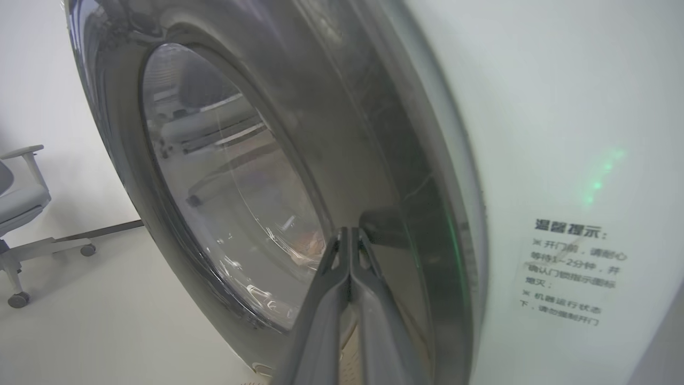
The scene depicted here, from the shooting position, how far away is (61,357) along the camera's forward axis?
2.168 ft

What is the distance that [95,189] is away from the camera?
1384 millimetres

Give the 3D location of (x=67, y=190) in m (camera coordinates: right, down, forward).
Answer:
(-1.504, -0.010, 1.367)

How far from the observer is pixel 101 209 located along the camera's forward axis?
1.44m

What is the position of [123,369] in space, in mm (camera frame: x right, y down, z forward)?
(-532, 433, 608)

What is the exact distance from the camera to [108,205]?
56.43 inches

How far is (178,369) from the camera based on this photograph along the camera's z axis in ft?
1.94

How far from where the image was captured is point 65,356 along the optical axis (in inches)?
26.01

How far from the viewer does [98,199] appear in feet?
4.64

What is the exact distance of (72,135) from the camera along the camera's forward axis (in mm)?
1244

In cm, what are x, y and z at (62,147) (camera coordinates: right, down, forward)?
(-142.2, -22.8, 126.7)

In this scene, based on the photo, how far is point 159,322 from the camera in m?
0.74
